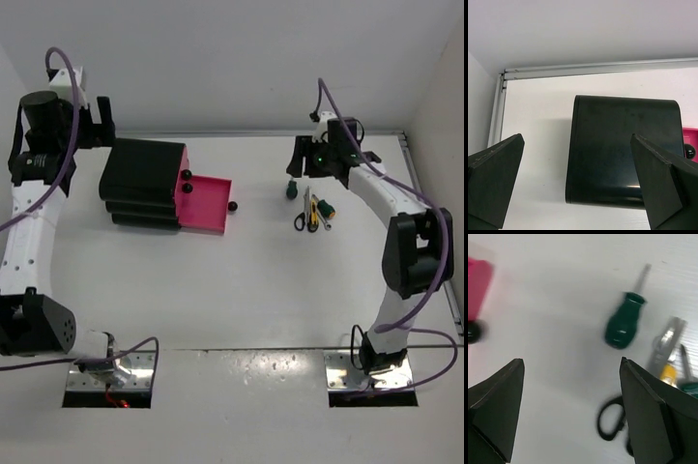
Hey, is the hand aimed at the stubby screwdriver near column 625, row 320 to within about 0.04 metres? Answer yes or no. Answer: No.
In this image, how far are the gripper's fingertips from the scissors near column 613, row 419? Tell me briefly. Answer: The separation between the fingertips and the scissors near column 613, row 419 measures 0.167 metres.
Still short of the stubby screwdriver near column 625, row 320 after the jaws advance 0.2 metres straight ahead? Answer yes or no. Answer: No.
